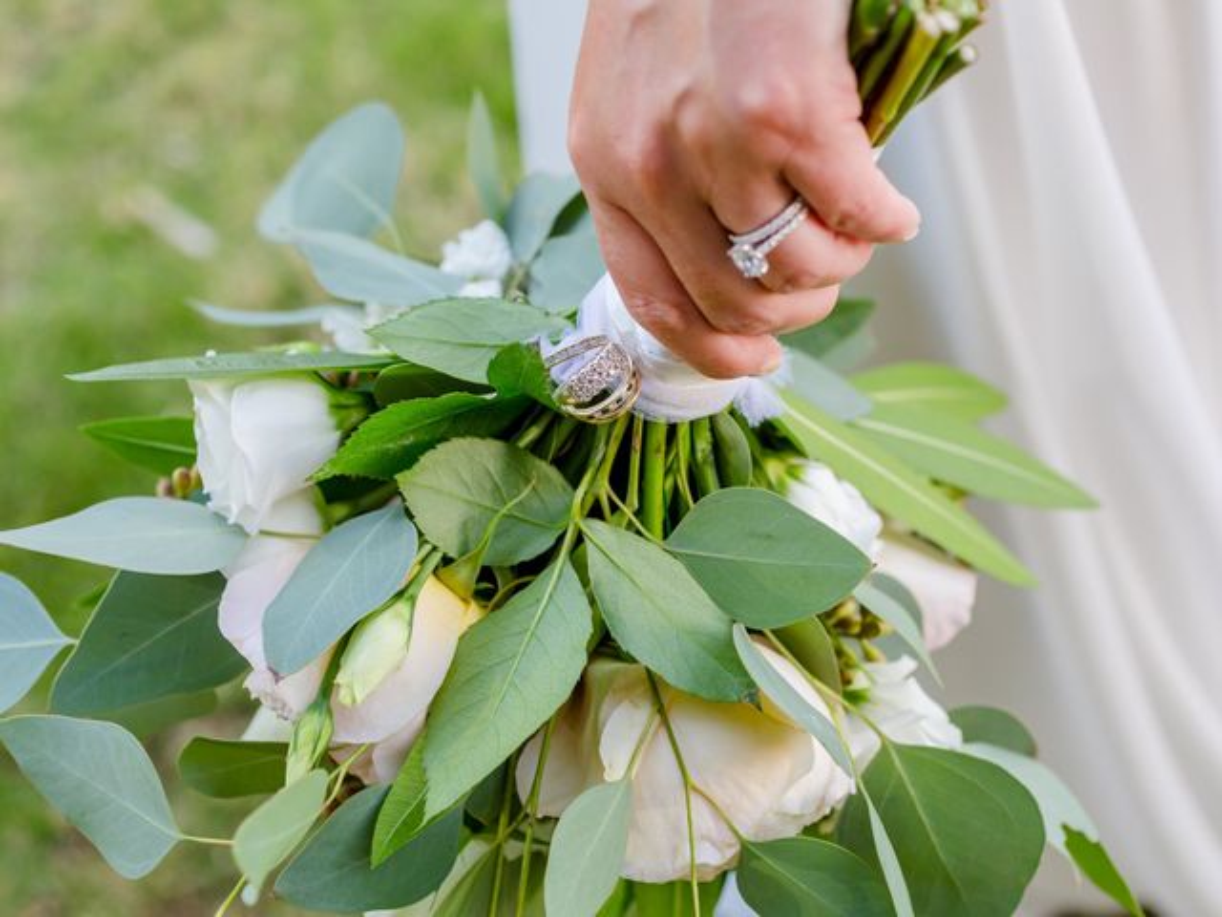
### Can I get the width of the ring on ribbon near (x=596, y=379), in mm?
I'd put it at 22 mm.

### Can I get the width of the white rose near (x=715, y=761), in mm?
I'd put it at 76 mm.

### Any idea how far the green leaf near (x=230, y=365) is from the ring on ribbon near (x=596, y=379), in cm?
They're about 8.5 cm apart.

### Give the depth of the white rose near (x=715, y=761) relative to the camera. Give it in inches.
Somewhere near 19.5 in.

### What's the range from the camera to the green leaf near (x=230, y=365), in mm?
Its depth is about 503 mm.

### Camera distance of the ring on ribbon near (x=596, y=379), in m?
I'd estimate 0.503 m.

